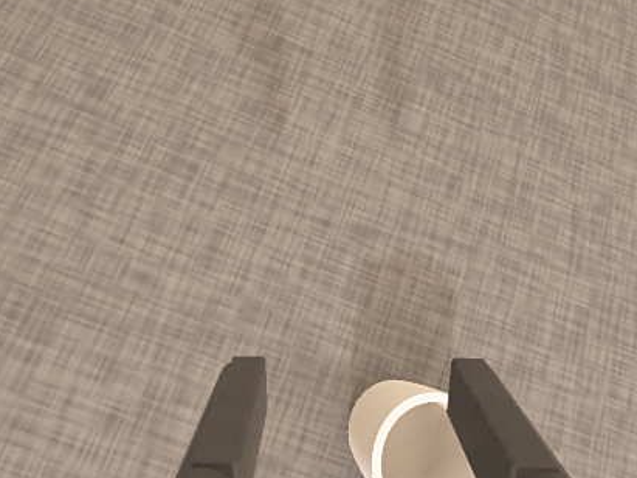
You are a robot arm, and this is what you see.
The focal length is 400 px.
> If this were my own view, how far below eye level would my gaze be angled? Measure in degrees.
76 degrees
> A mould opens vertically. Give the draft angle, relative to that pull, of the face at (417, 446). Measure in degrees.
90 degrees
